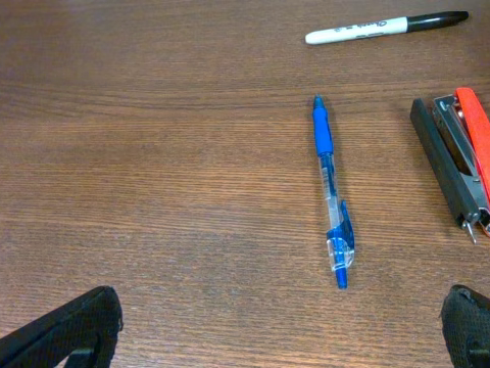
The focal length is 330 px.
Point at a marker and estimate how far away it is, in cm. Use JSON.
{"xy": [403, 25], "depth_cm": 27.9}
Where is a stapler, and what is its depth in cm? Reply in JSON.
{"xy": [455, 133], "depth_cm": 20.7}
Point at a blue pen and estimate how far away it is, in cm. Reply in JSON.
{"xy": [340, 240], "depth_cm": 19.3}
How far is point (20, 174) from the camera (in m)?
0.270
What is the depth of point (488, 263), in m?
0.184
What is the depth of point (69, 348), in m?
0.074
